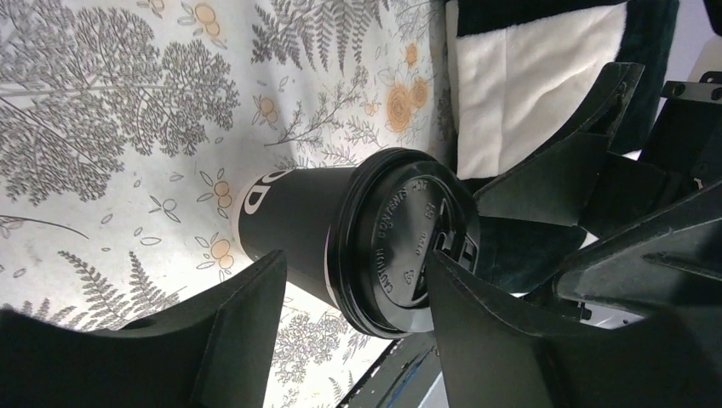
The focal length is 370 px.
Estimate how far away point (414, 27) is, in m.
0.353
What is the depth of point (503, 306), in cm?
8.6
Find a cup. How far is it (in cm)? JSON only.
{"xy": [359, 220], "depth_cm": 14.8}
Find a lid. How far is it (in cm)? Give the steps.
Location: (407, 210)
Edges: (366, 333), (437, 162)
Apparent size = √((437 − 366)² + (333 − 162)²) = 185 px
Physical size ≈ 8.2 cm
Depth = focal length × physical size / apparent size = 370 × 8.2 / 185 = 16.4 cm
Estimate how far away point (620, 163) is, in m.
0.213
